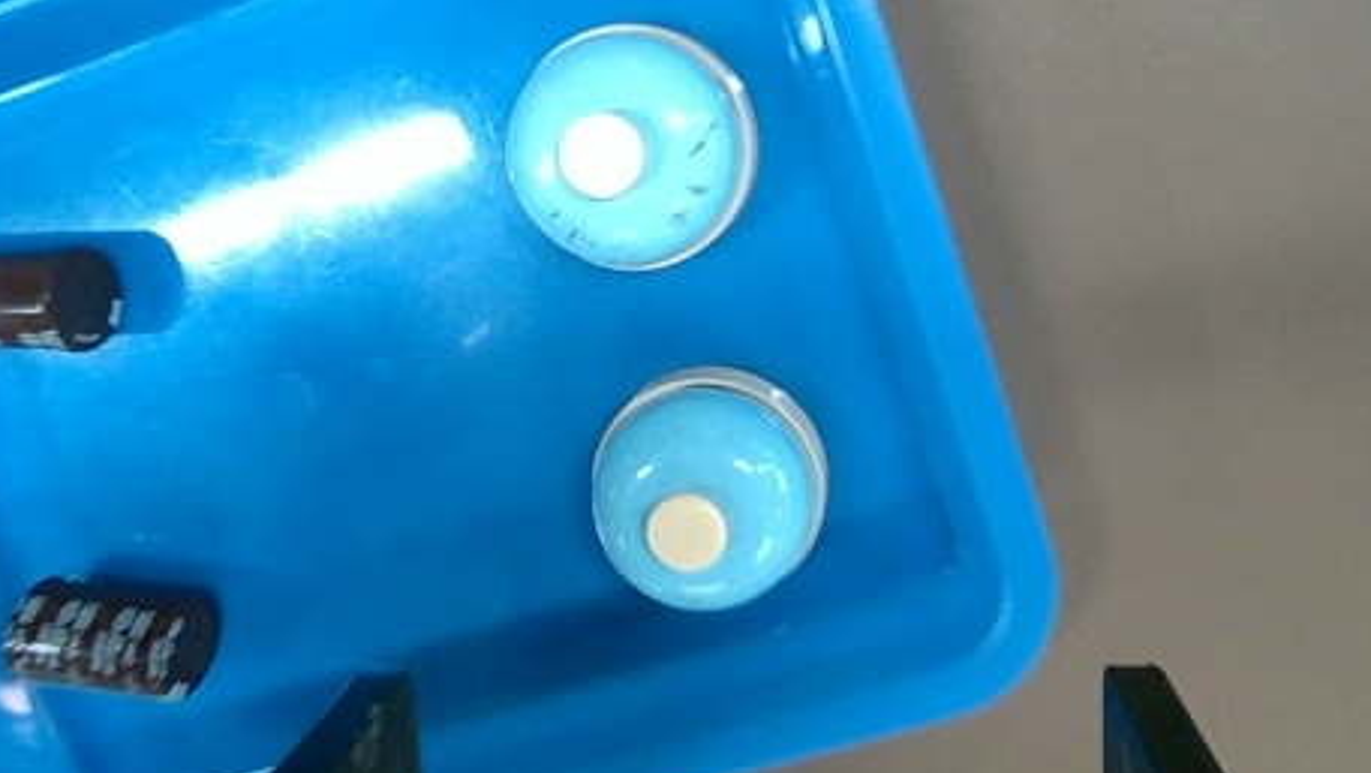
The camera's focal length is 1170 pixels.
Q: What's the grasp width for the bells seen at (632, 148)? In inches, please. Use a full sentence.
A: The bells seen at (632, 148) is approximately 2.3 inches in width.
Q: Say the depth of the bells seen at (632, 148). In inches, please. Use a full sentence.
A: Relative to the camera, the bells seen at (632, 148) sits at a depth of 10.6 inches.
